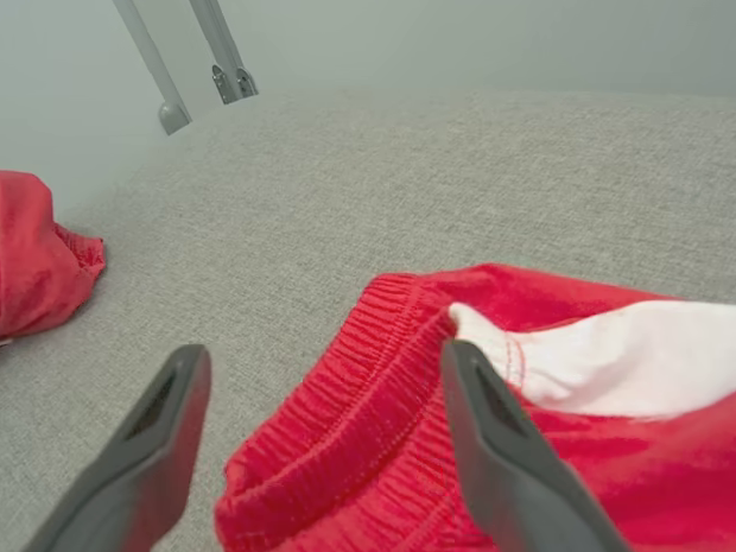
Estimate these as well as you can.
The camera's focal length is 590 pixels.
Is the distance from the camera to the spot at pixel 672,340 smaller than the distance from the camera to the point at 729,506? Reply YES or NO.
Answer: NO
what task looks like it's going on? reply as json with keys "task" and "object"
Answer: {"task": "handling or picking up a garment", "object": "red and white cloth"}
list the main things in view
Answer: gripper fingers, red and white cloth, another red cloth, grey surface, metal fittings
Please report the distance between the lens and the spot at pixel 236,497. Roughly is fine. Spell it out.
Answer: thirteen centimetres
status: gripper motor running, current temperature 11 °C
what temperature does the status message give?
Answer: 11 °C
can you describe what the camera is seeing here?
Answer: two grey gripper fingers are over a crumpled red garment with a ribbed edge and a white section, lying on a grey fabric-like surface. another bit of red cloth sits at the left edge. behind it all is a plain pale wall or panel with some metal fittings near the top left.
